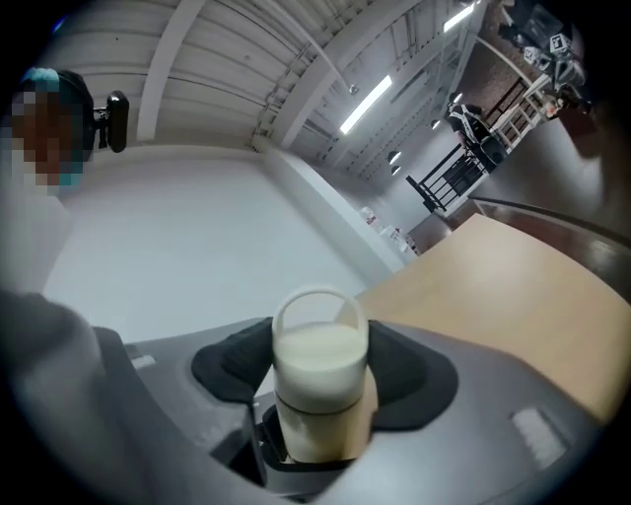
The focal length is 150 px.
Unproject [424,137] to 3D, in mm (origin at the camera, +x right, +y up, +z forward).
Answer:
(3739, 3879, 3950)

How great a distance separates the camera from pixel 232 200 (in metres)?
1.02

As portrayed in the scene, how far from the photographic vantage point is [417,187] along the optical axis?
3.34 meters

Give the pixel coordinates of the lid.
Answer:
[317,363]

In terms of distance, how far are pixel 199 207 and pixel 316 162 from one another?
2.88 meters

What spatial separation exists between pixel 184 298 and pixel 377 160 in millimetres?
6100

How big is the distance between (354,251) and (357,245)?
0.222 ft

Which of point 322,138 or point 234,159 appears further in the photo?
point 322,138

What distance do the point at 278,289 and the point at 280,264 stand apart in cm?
17.8

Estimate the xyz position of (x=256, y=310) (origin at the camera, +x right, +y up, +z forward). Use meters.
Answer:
(-0.317, -0.323, 0.689)

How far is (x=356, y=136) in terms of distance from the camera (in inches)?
115.96

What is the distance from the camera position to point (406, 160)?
448.9cm

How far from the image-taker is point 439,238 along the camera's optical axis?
7.814 ft

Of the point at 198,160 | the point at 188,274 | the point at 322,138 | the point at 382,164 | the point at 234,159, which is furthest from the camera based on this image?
the point at 382,164

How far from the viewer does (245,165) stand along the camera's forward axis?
4.643ft

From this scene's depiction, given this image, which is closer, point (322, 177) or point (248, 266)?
point (248, 266)

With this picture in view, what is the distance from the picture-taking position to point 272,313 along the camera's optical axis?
0.73 m

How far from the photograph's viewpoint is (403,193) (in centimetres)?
478.1
